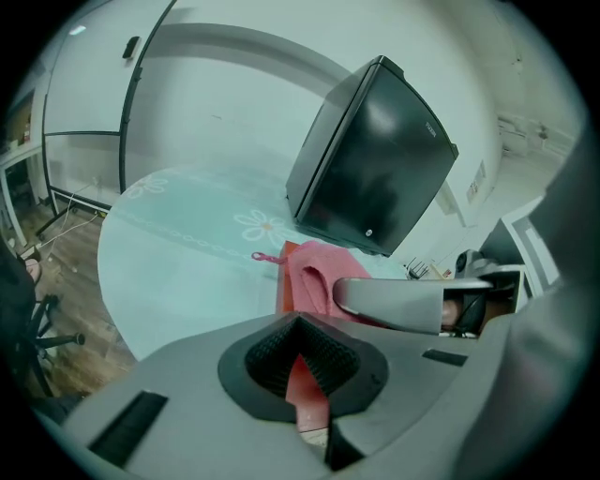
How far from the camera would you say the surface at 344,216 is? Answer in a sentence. It's 351mm away.
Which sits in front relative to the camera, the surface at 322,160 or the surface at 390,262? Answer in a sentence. It looks like the surface at 322,160 is nearer.
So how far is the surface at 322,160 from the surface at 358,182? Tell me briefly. Close to 98mm.
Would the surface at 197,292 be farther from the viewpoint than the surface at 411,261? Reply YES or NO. NO
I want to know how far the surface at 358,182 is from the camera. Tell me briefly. Maybe 302mm.
